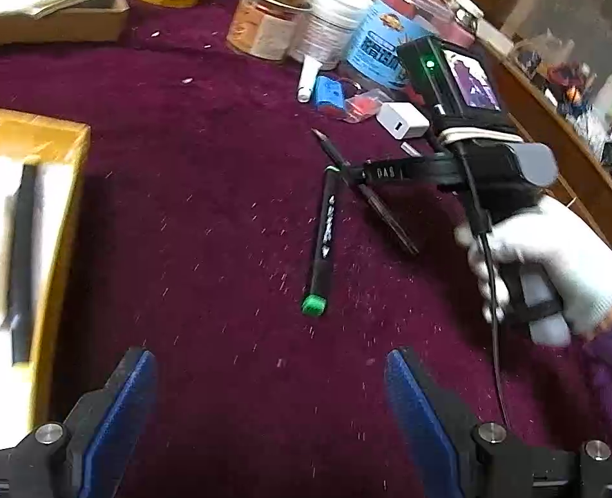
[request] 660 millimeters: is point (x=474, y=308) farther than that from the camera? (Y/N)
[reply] N
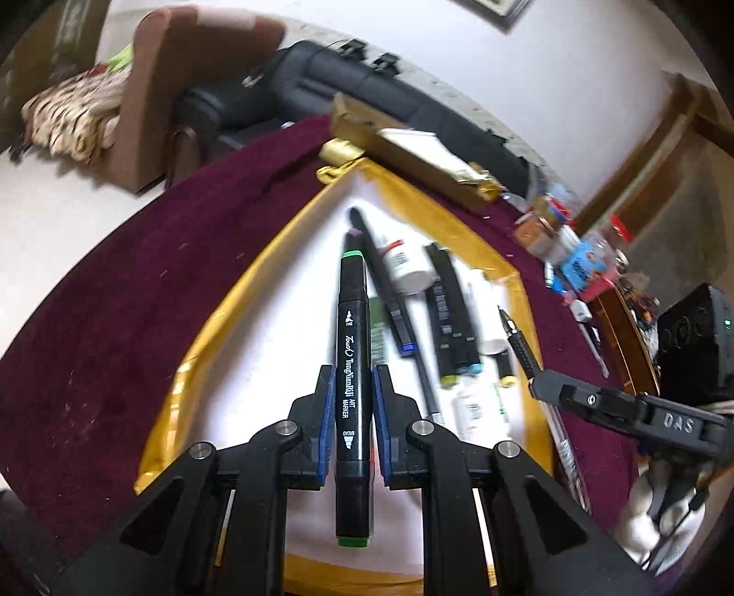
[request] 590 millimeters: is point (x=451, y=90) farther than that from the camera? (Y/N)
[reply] Y
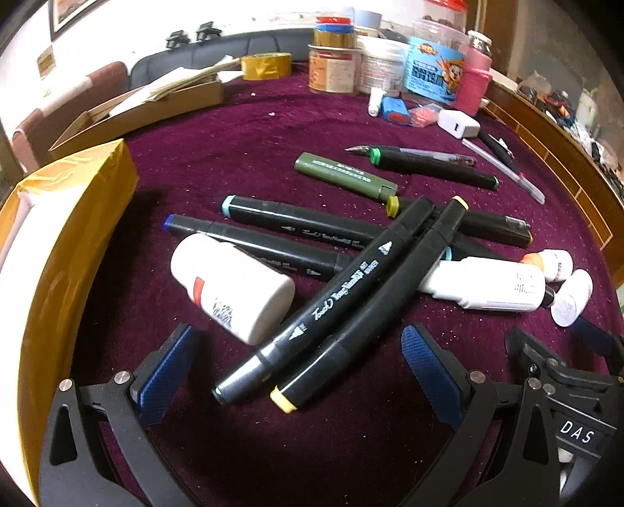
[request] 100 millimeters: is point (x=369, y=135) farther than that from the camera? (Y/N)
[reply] Y
